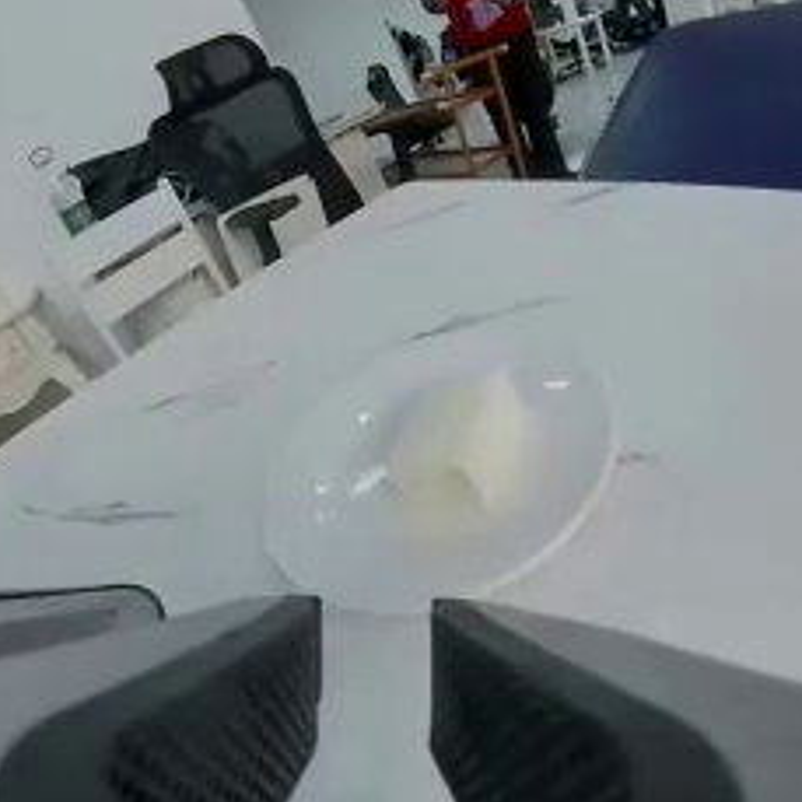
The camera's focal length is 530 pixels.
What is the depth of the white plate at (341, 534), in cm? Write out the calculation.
Actual size ≈ 15.3 cm
Edge pixels: (273, 555), (605, 389)
Apparent size = sqrt((605 - 273)^2 + (555 - 389)^2) = 371 px
Depth = focal length * actual size / apparent size = 530 * 15.3 / 371 = 21.9 cm
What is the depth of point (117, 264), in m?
1.24
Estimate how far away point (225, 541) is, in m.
0.23
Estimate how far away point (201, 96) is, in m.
1.35
